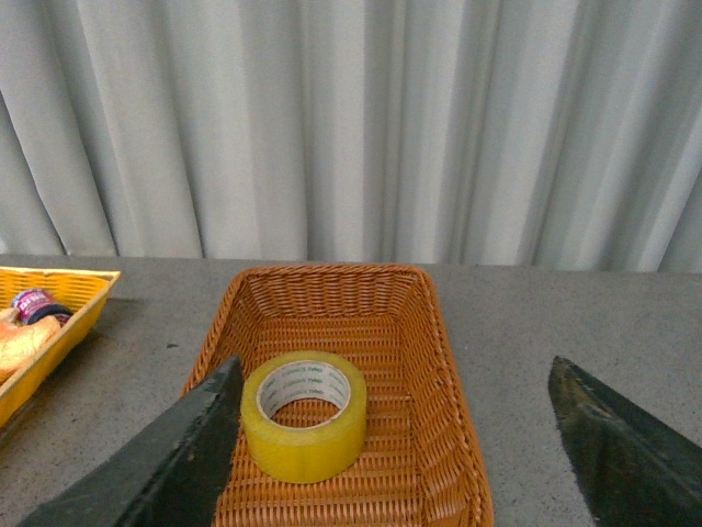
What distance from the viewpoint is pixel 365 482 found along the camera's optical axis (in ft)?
1.198

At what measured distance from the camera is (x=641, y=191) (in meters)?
0.658

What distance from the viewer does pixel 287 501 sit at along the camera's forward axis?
1.152 feet

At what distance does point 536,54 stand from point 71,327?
64.1 centimetres

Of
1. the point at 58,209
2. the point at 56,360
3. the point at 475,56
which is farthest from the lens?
the point at 58,209

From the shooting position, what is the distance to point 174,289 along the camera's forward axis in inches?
25.03

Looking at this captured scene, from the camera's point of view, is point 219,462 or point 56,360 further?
point 56,360

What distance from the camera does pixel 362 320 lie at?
0.552m

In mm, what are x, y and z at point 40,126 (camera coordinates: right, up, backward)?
(-425, 194, -589)

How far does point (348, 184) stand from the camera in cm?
65.4

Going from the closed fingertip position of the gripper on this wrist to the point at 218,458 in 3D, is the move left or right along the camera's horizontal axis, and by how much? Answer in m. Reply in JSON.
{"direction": "left", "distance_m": 0.034}

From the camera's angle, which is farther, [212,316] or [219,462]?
[212,316]

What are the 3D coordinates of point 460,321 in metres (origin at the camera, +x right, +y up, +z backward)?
(0.143, -0.069, -0.575)

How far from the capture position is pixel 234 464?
0.384m

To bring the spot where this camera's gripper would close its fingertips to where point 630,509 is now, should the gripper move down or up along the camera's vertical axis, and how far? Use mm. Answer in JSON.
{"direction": "down", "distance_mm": 19}

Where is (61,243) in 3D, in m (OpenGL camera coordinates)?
(-0.472, 0.042, -0.705)

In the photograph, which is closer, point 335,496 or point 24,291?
point 335,496

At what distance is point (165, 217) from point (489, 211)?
50.5 cm

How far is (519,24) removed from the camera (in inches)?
21.67

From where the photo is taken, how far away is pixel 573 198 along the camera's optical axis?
26.37 inches

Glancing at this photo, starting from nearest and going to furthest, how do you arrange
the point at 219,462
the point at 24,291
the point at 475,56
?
the point at 219,462
the point at 24,291
the point at 475,56

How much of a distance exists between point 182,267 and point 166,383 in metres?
0.261

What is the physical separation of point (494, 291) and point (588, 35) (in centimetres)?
35.8

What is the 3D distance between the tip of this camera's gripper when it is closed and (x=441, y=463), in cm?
29.1

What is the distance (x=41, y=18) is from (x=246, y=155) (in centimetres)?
29.5

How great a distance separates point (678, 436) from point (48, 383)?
0.567m

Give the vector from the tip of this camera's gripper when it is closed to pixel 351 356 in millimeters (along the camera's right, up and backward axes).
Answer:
(-8, -76, -394)
